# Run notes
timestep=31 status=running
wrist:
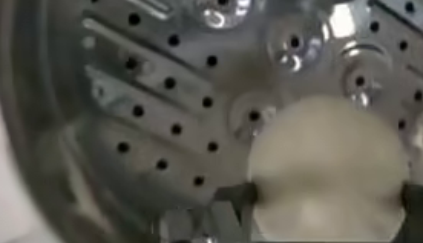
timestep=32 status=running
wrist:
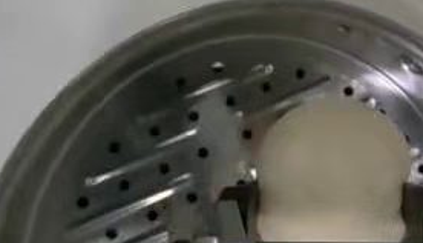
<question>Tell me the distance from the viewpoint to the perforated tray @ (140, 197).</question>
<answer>313 mm</answer>
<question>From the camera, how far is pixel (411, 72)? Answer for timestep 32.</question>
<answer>287 mm</answer>
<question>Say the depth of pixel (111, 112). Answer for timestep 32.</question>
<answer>311 mm</answer>
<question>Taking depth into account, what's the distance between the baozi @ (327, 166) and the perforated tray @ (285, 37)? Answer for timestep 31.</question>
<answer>96 mm</answer>
